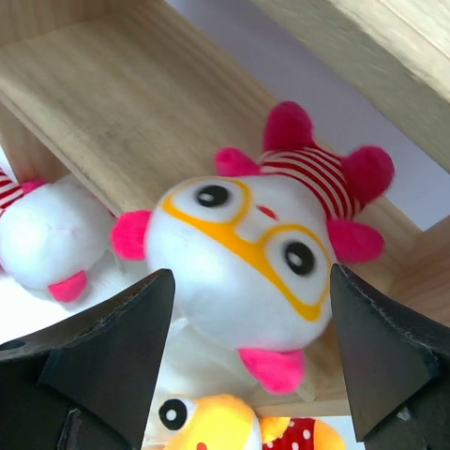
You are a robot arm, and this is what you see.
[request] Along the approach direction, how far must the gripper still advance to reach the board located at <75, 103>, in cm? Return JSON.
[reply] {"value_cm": 18.8}
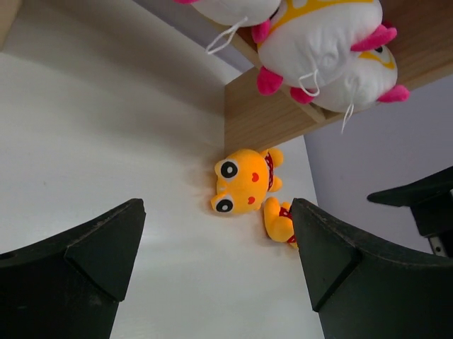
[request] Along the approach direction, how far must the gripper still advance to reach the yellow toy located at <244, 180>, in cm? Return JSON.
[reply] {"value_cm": 19.7}
